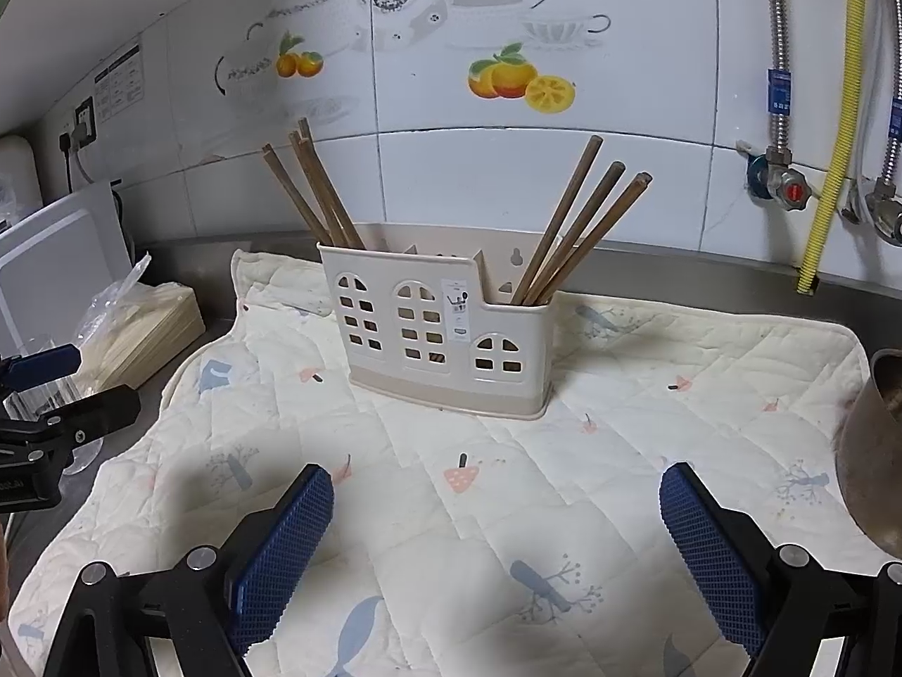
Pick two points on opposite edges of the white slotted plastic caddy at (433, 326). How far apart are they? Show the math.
Physical size ≈ 15.4 cm
Edges: (428, 403), (440, 226)
Size in the image = √((440 - 428)² + (403 - 226)²) = 177 px
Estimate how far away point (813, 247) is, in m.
0.338
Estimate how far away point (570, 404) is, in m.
0.380
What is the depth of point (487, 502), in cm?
29.1
